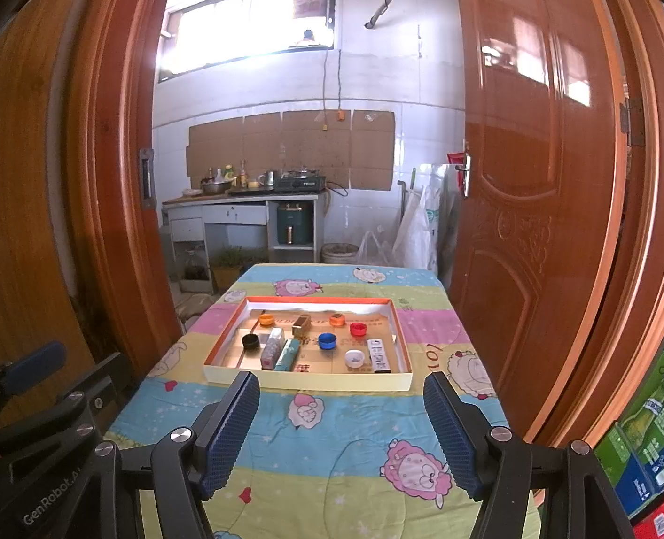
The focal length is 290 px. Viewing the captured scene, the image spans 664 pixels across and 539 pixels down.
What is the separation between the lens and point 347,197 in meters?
2.273

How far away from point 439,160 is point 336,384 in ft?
7.295

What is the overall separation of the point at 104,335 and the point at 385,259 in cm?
145.4

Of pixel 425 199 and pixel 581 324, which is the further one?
pixel 425 199

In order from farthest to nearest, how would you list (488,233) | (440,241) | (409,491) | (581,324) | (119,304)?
(440,241)
(488,233)
(581,324)
(119,304)
(409,491)

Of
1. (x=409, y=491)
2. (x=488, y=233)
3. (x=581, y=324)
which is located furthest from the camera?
(x=488, y=233)

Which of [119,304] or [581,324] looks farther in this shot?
[581,324]

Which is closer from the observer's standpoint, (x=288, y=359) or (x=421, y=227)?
(x=288, y=359)

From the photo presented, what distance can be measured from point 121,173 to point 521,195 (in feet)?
2.983

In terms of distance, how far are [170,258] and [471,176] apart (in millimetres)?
2303

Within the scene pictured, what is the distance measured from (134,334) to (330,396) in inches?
12.80

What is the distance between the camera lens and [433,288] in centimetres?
70.1

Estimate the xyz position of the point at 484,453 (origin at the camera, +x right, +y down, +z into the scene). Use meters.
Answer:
(0.044, 0.052, 0.063)

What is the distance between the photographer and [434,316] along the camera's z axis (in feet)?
1.871

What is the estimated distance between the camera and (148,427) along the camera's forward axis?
0.285 metres

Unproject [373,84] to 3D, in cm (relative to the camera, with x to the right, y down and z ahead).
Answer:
(31.1, -150.4, 198.1)

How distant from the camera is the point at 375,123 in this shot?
6.857 ft

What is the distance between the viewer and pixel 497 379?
0.761 m

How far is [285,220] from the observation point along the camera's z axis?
6.583 feet

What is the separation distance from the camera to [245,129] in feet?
7.186

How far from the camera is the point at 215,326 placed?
528 mm

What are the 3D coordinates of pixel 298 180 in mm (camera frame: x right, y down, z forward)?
(-219, -576, 1804)

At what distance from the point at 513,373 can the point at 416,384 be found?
50.6cm
